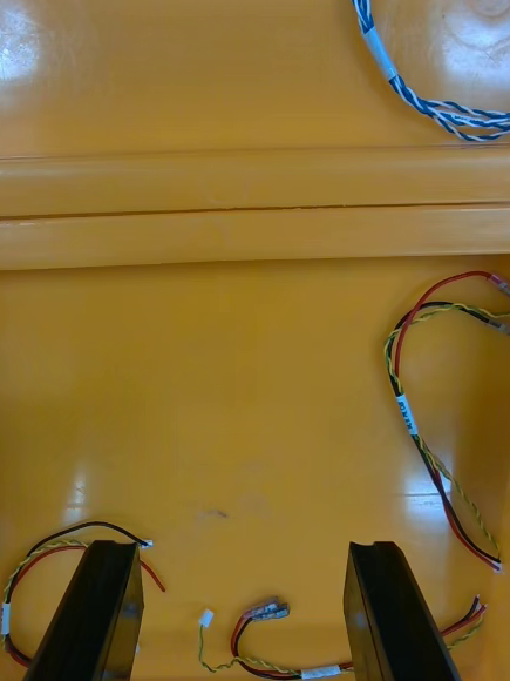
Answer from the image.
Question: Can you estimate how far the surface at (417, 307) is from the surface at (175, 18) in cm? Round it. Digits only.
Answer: 15

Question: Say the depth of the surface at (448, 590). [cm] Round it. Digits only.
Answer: 27

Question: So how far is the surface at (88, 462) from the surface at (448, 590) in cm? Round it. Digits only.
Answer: 22

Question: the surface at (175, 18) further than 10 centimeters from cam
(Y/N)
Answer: Y

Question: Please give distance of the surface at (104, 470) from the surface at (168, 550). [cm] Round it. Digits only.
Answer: 6

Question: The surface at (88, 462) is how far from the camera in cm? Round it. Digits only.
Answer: 23

